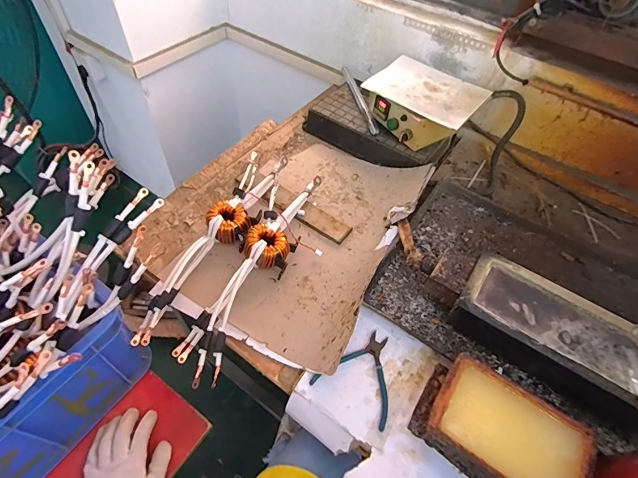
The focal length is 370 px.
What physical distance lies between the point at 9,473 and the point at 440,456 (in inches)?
23.90

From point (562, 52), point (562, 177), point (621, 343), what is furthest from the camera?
point (562, 177)

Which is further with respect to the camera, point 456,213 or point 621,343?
point 456,213

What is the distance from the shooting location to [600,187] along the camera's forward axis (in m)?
0.915

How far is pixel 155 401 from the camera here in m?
0.629

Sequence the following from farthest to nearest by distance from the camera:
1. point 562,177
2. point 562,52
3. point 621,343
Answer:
point 562,177 > point 562,52 > point 621,343

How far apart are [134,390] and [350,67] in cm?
102.4

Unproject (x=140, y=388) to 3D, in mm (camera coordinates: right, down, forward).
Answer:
(-313, 264, 644)

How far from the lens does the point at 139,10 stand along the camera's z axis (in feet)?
3.525

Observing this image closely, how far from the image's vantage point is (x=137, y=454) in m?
0.558

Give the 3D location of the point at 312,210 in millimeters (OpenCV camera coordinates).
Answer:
(-14, -65, 833)

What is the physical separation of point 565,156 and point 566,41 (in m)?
0.277

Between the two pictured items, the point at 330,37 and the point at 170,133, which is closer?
the point at 330,37

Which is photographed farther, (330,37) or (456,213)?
(330,37)

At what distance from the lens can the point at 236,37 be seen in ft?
4.309

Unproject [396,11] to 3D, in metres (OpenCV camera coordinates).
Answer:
(0.205, -0.601, 0.964)

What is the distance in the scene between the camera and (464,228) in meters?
0.810

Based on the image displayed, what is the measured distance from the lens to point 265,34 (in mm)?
1248

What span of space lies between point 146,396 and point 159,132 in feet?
3.397

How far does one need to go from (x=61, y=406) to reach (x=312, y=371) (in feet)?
1.216

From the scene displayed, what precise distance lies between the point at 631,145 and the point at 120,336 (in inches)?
43.44

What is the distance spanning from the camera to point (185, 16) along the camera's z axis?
123.3cm

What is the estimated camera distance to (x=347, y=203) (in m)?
0.863
